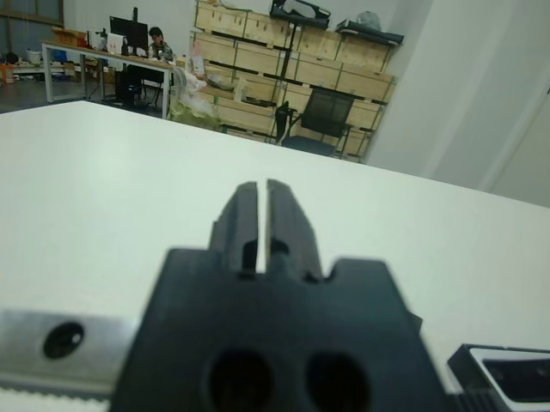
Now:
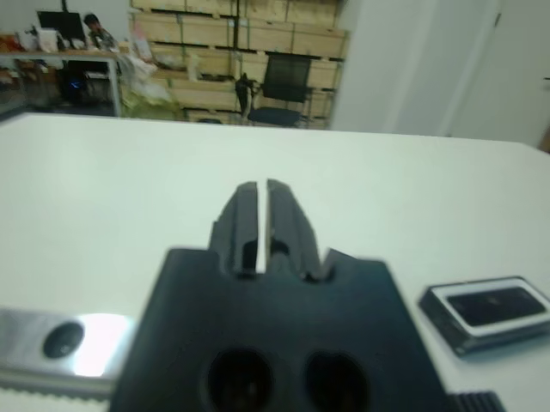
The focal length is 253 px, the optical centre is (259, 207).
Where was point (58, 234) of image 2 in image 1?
[79, 209]
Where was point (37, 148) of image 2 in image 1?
[81, 130]
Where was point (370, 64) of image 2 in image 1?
[413, 111]
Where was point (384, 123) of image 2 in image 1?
[419, 170]
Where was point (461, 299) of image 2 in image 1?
[500, 367]
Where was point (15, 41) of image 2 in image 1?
[84, 38]
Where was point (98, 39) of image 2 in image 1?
[159, 50]
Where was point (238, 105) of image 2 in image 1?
[275, 130]
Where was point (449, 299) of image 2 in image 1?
[486, 363]
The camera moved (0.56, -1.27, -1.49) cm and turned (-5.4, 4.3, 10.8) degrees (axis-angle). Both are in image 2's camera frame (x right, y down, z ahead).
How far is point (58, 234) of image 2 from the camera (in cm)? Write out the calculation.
In image 1: (79, 209)
Lens distortion: small
Without the rotation = (79, 209) rotated by (5.4, -4.3, -10.8) degrees = (51, 222)
Parallax in y = 222 - 234 = -12 px
Pixels from centre = 222 - 207 = 15 px
Depth = (focal length · move down - pixels from centre · move ahead) / parallax = (253 · (-1.27) - 15 · (-1.49)) / (-12) = (-321.31 - (-22.35)) / (-12) = -298.96 / (-12) = 24.9 cm
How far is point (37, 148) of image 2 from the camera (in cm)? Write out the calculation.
In image 1: (81, 130)
Lens distortion: small
Without the rotation = (81, 130) rotated by (5.4, -4.3, -10.8) degrees = (30, 138)
Parallax in y = 138 - 148 = -10 px
Pixels from centre = 138 - 207 = -69 px
Depth = (focal length · move down - pixels from centre · move ahead) / parallax = (253 · (-1.27) - (-69) · (-1.49)) / (-10) = (-321.31 - 102.81) / (-10) = -424.12 / (-10) = 42.4 cm
